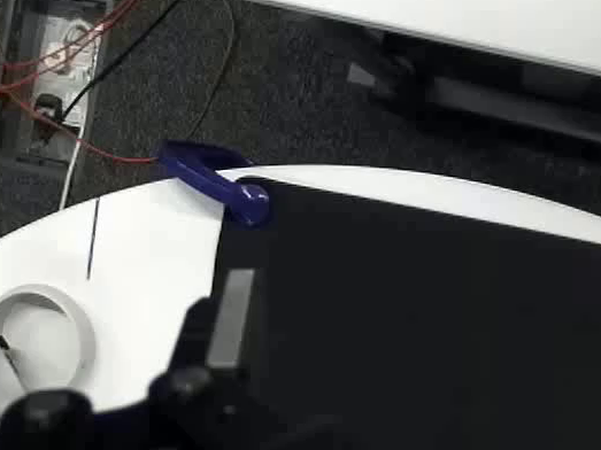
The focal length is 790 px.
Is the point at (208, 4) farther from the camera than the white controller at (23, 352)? Yes
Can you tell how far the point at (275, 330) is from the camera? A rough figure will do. Close to 59 cm.
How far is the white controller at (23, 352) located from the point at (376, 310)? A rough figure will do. Straight line: 29 cm.
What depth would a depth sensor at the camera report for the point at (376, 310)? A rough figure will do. Estimated at 56 cm.
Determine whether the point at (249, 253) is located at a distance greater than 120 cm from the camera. No
